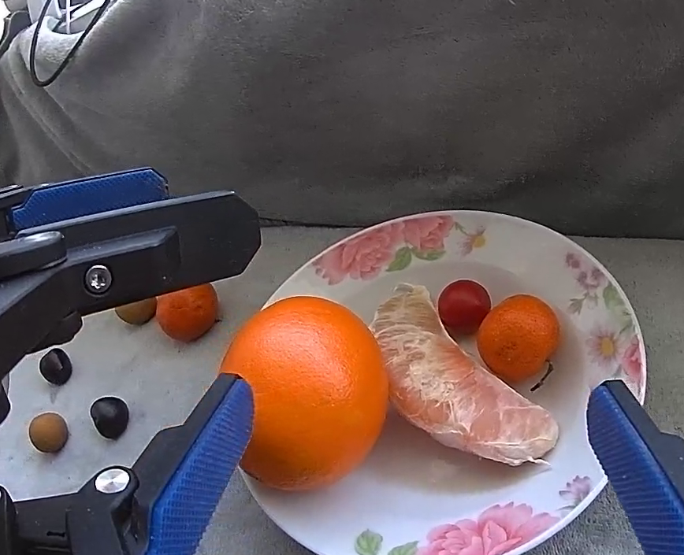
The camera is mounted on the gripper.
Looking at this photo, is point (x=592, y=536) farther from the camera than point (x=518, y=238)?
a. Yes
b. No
b
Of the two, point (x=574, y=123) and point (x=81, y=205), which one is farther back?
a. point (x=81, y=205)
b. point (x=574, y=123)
b
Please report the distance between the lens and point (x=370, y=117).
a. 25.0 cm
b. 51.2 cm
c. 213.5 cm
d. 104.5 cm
a
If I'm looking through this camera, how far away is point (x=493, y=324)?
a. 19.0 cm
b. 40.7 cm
a
